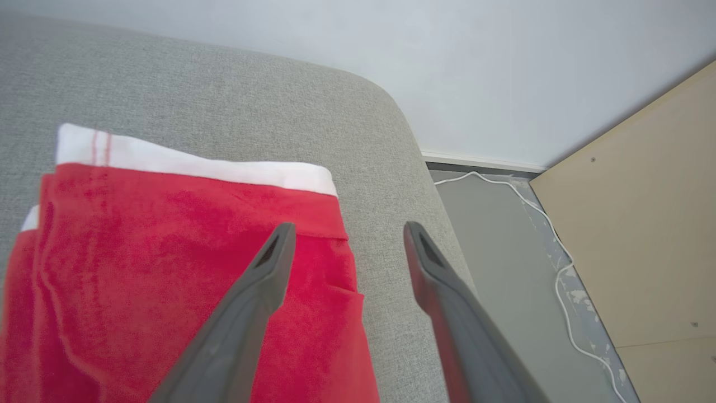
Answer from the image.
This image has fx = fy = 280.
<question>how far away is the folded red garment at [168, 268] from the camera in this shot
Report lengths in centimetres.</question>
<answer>11.2 centimetres</answer>
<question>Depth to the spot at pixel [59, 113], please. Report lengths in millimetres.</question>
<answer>169 millimetres</answer>
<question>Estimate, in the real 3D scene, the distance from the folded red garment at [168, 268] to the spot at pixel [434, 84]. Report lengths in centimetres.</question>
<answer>55.3 centimetres</answer>
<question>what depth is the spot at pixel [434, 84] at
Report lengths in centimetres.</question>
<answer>54.2 centimetres</answer>
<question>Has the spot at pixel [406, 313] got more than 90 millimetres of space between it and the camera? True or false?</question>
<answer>true</answer>
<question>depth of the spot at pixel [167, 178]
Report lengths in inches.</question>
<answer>4.9 inches</answer>
